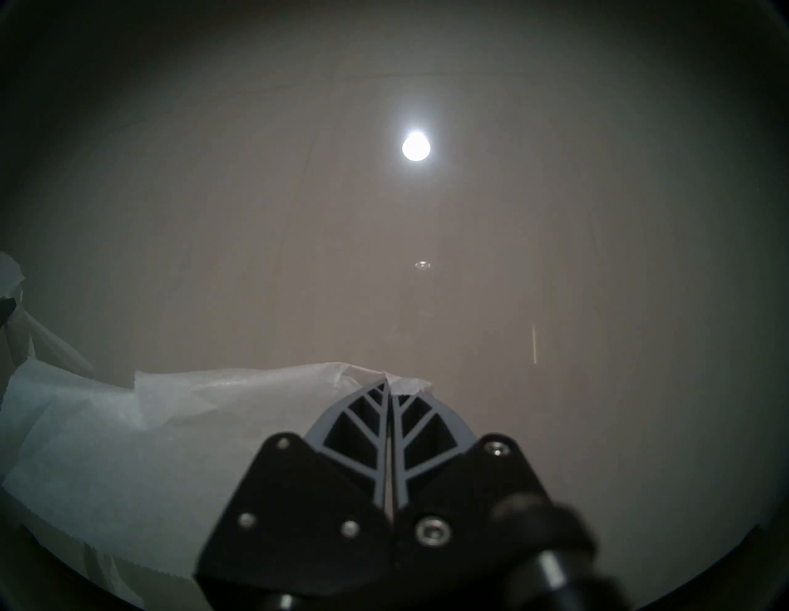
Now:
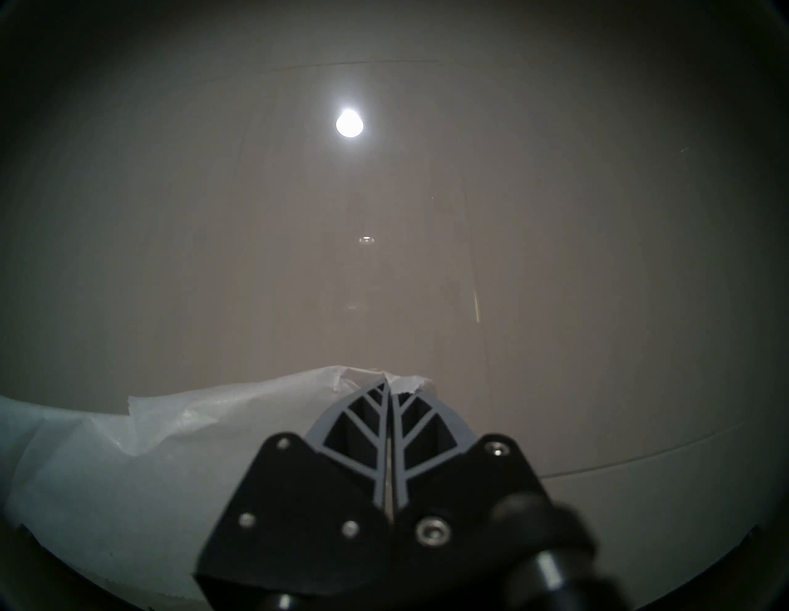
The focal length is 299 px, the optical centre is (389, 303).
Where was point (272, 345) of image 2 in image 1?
hidden
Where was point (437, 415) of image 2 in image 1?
on the gripper
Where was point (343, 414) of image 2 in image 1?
on the gripper
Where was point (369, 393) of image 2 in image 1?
on the gripper
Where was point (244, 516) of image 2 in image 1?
on the gripper
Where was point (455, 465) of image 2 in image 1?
on the gripper
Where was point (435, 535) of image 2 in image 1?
on the gripper
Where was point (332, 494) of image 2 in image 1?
on the gripper
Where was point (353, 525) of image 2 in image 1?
on the gripper
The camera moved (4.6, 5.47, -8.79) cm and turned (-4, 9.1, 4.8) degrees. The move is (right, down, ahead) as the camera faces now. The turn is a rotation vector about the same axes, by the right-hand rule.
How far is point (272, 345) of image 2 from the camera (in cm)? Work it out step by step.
Match in image 1: hidden, so can't triangulate
Depth by eye ≈ 30.6 cm
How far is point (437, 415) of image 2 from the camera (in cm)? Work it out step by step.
Match in image 1: it moves with the camera, so can't triangulate
Depth by eye ≈ 9.5 cm
